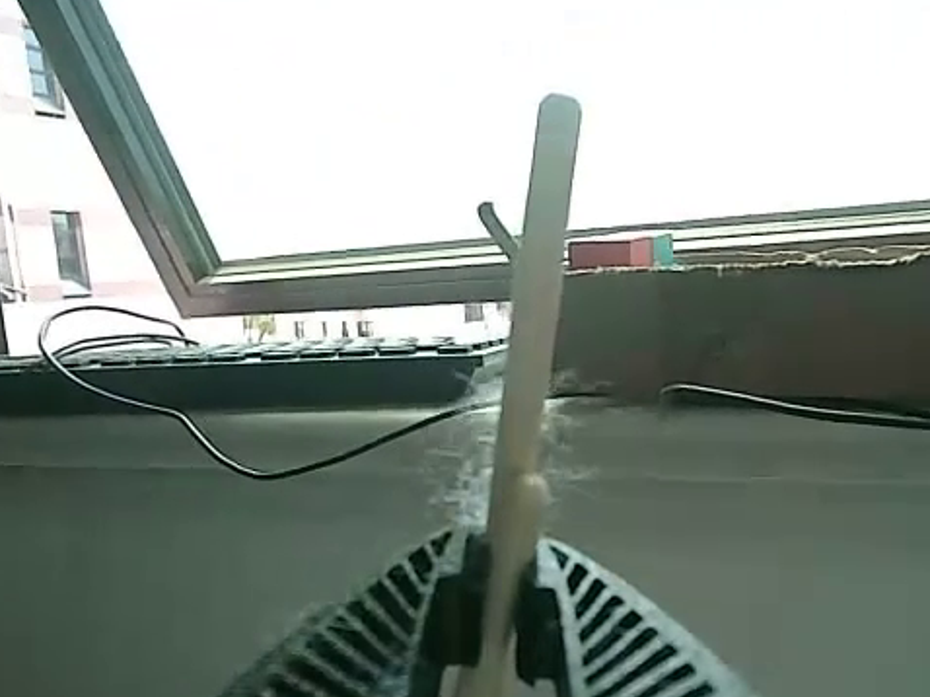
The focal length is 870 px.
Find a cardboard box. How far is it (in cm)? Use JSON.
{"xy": [911, 326], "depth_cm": 30.9}
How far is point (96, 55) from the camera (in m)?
0.639
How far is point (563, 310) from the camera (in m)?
0.361
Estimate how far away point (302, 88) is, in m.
0.692
